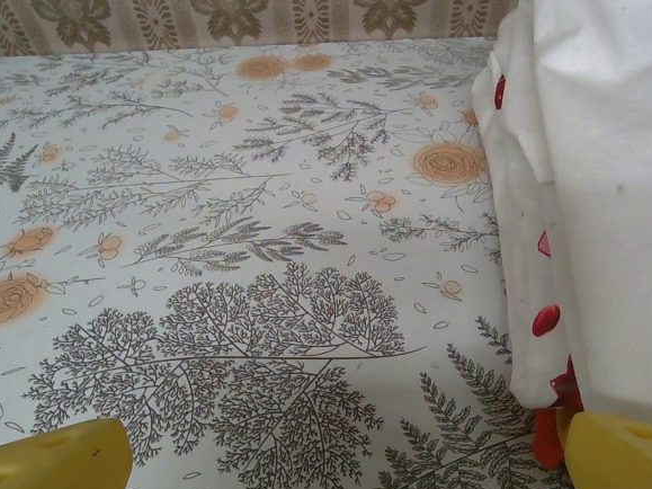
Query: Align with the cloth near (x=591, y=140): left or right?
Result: Right.
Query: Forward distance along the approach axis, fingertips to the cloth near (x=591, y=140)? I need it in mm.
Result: 74 millimetres.
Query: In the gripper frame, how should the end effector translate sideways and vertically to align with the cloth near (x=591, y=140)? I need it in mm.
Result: Right: 79 millimetres and up: 50 millimetres.
